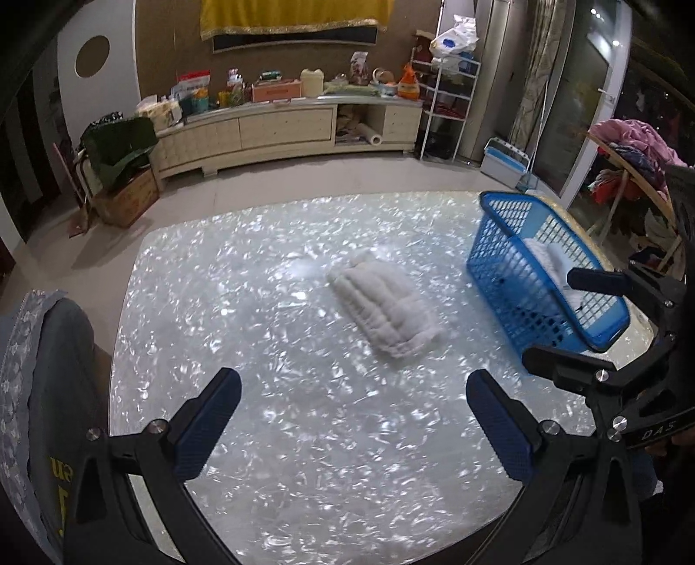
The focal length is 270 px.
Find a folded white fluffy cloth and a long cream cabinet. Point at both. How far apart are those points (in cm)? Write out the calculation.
Folded white fluffy cloth: pixel (385, 311), depth: about 32.7 cm
Long cream cabinet: pixel (278, 130), depth: about 129.3 cm
Offset across the image: about 106.0 cm
Depth offset = 129.3 - 32.7 = 96.6 cm
Straight-line distance = sqrt(offset across the image^2 + depth offset^2) = sqrt(106.0^2 + 96.6^2) = 143.4 cm
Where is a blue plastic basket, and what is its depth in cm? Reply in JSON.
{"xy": [499, 257], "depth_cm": 32.2}
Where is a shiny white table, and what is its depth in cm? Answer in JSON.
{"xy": [269, 339], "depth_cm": 31.6}
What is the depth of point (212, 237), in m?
0.417
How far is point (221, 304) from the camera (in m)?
0.339
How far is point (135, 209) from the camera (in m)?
1.051
